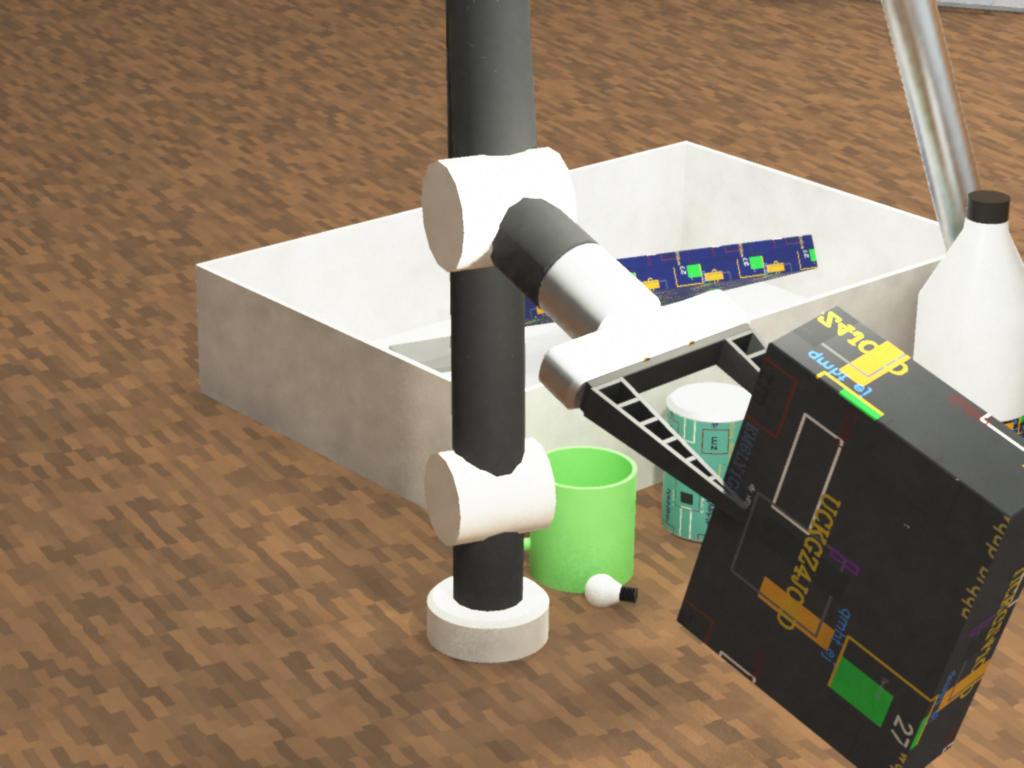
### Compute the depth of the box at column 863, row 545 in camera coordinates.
1.32 metres

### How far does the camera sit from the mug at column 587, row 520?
1.89 metres

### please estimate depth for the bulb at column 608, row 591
1.88 metres

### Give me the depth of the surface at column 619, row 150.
2.97 metres

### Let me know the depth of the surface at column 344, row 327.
2.35 metres

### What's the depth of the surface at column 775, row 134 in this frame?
3.04 metres

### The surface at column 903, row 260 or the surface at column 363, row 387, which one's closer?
the surface at column 363, row 387

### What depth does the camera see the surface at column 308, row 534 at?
2.00 metres

